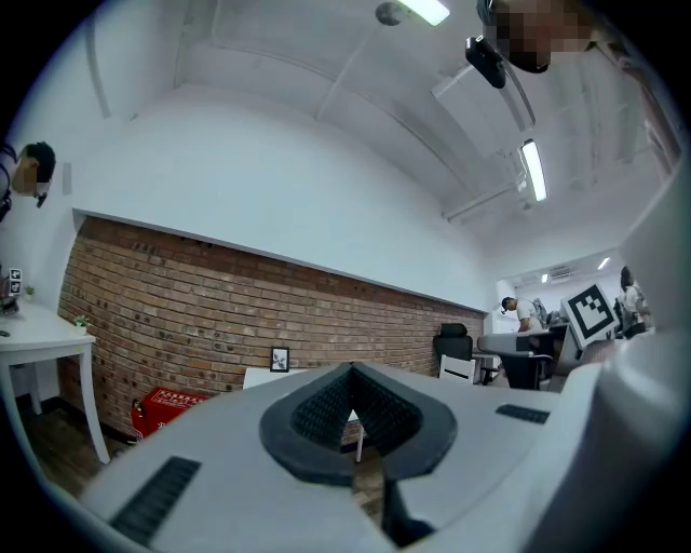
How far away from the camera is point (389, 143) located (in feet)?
5.354

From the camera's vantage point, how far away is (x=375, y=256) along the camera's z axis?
1.285 metres

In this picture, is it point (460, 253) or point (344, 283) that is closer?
point (344, 283)

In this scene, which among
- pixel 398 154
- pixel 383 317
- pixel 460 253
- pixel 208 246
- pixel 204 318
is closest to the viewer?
pixel 204 318

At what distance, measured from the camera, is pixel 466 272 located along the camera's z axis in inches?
88.61

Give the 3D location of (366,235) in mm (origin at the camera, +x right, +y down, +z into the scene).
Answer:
(155, -348, 1290)

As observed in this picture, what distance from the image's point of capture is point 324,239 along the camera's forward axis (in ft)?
3.560

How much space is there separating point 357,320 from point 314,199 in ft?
3.185

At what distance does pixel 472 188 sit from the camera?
2.073 m

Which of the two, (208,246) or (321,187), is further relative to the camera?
(321,187)

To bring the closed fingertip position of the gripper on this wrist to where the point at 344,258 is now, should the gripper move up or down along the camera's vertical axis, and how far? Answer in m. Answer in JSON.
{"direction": "up", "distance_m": 0.195}

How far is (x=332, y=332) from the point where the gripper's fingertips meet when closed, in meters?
1.059

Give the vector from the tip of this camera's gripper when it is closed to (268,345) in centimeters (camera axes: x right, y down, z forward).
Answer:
(-48.4, 34.7, 77.6)

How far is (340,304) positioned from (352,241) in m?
0.478

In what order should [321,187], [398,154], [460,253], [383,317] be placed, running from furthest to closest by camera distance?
[460,253], [398,154], [383,317], [321,187]

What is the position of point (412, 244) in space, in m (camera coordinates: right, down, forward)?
(0.679, -0.355, 1.600)

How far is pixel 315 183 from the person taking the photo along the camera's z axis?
3.773 ft

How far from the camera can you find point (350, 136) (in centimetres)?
155.2

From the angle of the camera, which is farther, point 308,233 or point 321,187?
point 321,187

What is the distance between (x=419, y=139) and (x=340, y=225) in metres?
1.573

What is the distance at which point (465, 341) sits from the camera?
1573 mm

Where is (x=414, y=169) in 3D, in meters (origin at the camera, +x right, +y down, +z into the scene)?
(0.924, -1.526, 1.915)

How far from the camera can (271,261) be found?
1009mm

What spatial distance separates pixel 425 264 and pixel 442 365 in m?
1.015

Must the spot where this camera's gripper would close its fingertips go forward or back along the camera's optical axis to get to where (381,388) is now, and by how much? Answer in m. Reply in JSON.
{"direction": "back", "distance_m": 0.033}

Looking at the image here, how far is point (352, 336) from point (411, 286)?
2.332 feet

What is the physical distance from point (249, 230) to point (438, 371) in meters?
2.270
